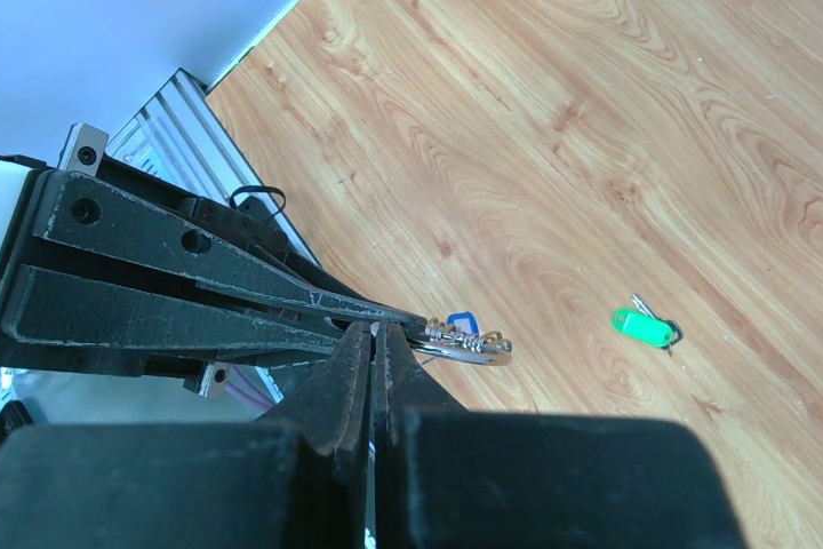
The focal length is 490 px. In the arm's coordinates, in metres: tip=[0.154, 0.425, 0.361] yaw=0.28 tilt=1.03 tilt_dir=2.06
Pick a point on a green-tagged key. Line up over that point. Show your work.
Green-tagged key: at (645, 328)
Spot straight below the gripper: (485, 331)
Error right in the image ≈ 0.137 m
Error up in the image ≈ 0.002 m
Image right, in the arm's axes = (cos(yaw), sin(yaw)) = (cos(0.28), sin(0.28)) = (0.961, 0.276)
Image up, in the arm's axes = (-sin(yaw), cos(yaw)) = (-0.276, 0.961)
Move = error right · image right + error up · image up = 0.137 · (0.961, 0.276) + 0.002 · (-0.276, 0.961) = (0.131, 0.040) m
Goal = tip + move = (0.154, 0.425) + (0.131, 0.040) = (0.285, 0.465) m
Length of the move = √(0.131² + 0.040²) = 0.137 m
Lined up already (within 0.02 m)? 0.137 ≥ 0.02, so no
